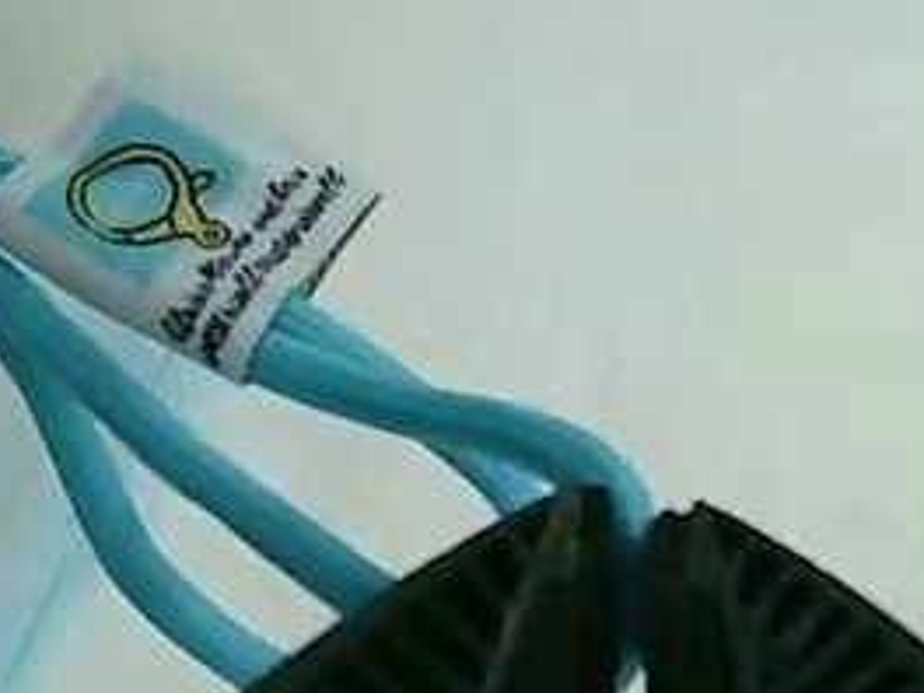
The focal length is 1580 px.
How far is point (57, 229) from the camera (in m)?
0.169
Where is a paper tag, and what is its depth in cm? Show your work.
Pixel: (180, 222)
Edge pixels: (120, 320), (223, 121)
Apparent span = sqrt((223 - 120)^2 + (320 - 121)^2) = 224 px
Physical span: about 2.4 cm
Distance from the camera = focal length * physical span / apparent span = 1580 * 2.4 / 224 = 16.9 cm
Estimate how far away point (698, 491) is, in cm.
37.7
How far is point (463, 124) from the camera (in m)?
0.399
